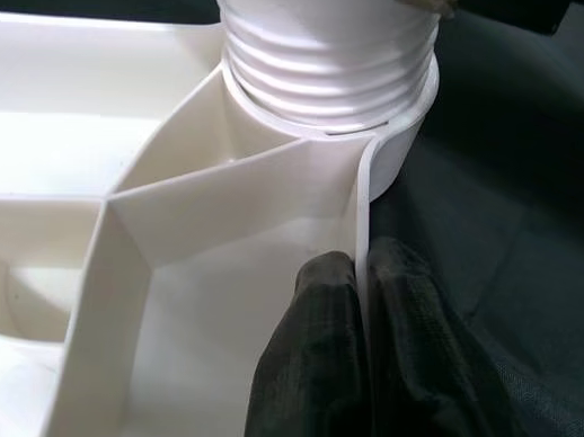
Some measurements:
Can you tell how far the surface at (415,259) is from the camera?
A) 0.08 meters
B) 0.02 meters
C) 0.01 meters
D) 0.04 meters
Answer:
A
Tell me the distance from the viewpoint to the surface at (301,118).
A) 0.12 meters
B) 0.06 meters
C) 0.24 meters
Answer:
A
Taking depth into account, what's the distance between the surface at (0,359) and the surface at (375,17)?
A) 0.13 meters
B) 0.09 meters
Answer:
A
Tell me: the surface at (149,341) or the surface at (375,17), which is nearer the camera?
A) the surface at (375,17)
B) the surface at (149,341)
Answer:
A
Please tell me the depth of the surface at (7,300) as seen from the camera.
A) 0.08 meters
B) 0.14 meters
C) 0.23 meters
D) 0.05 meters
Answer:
B
